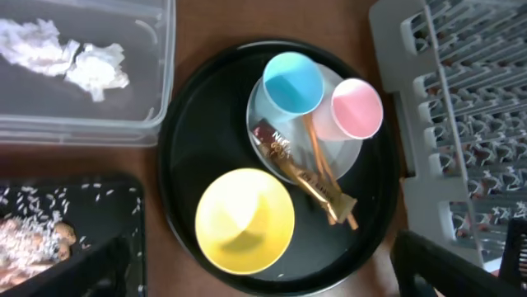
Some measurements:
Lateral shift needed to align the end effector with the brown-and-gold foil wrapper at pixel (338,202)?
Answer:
95 mm to the right
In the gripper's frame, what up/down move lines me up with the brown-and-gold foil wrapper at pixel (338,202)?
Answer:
141 mm down
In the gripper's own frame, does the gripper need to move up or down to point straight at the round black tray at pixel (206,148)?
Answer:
down
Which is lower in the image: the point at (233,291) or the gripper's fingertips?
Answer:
the point at (233,291)
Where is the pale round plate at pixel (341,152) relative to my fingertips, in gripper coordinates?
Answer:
120 mm to the right, 115 mm down, 301 mm forward
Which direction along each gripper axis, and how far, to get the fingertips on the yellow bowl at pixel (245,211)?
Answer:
24 mm to the left, 161 mm down, 215 mm forward
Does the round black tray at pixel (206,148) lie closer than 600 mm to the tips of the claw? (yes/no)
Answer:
yes
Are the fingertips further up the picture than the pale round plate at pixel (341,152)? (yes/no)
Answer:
no
